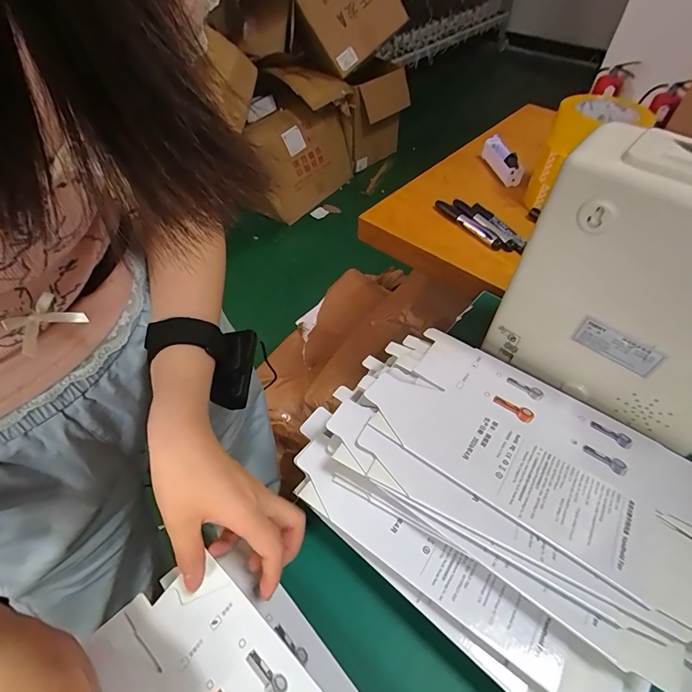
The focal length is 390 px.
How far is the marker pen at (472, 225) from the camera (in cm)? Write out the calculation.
Opposite edges: (436, 201), (501, 248)
Actual span across the line of sight ~ 11.9 cm
Apparent span = sqrt((501 - 436)**2 + (248 - 201)**2) = 80 px
Depth = focal length * actual span / apparent span = 390 * 11.9 / 80 = 58.0 cm
